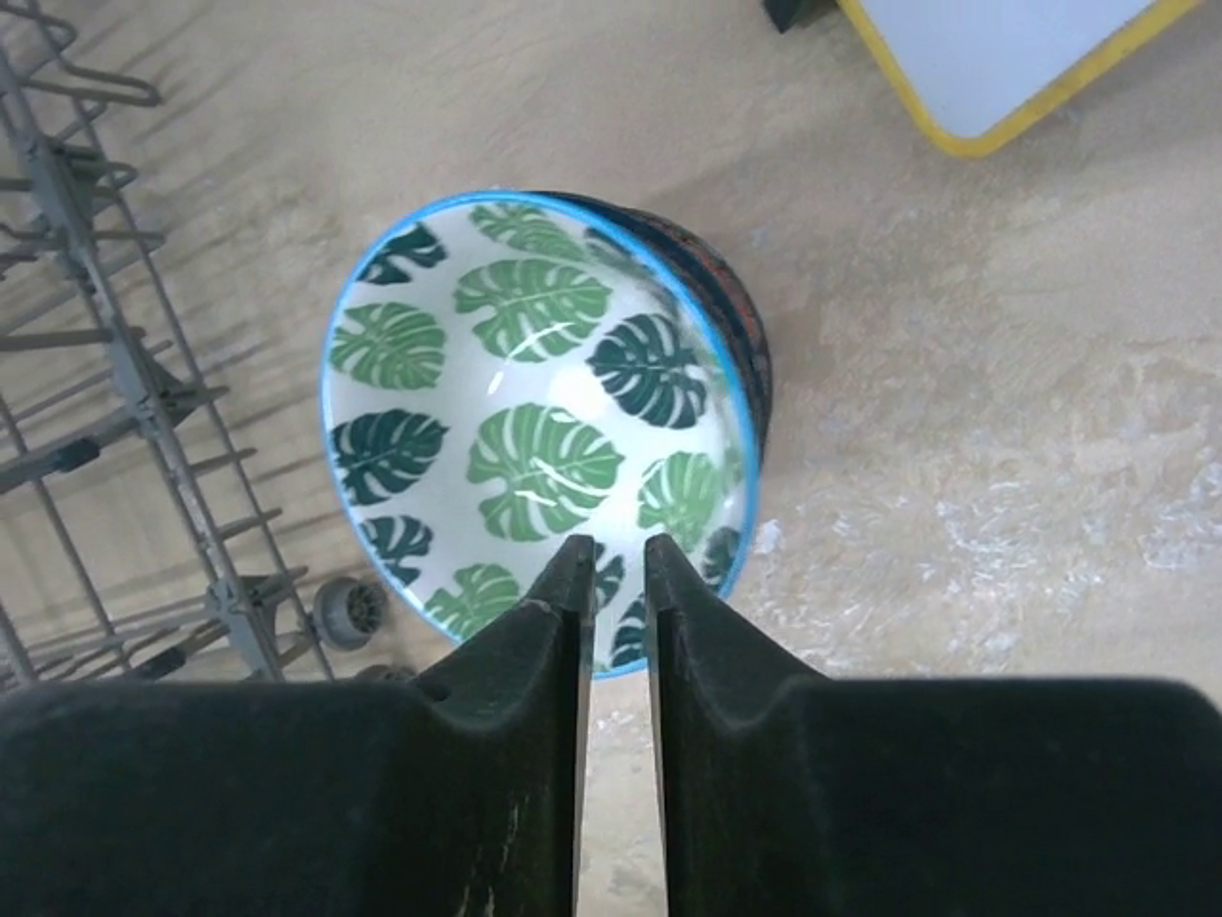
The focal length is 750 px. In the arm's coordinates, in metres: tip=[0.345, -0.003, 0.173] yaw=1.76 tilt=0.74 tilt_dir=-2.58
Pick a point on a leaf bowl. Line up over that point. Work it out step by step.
Leaf bowl: pixel (535, 440)
Spot straight below the gripper: (692, 480)
Error right in the image ~ -0.050 m
Error up in the image ~ 0.008 m
Image right, in the arm's axes = (cos(yaw), sin(yaw)) = (cos(1.76), sin(1.76)) = (-0.188, 0.982)
Image up, in the arm's axes = (-sin(yaw), cos(yaw)) = (-0.982, -0.188)
Move = error right * image right + error up * image up = -0.050 * (-0.188, 0.982) + 0.008 * (-0.982, -0.188) = (0.002, -0.051) m
New position = tip + move = (0.345, -0.003) + (0.002, -0.051) = (0.347, -0.054) m
Distance to move = sqrt(0.002**2 + (-0.051)**2) = 0.051 m
Lined up already (within 0.02 m)? 0.051 >= 0.02, so no
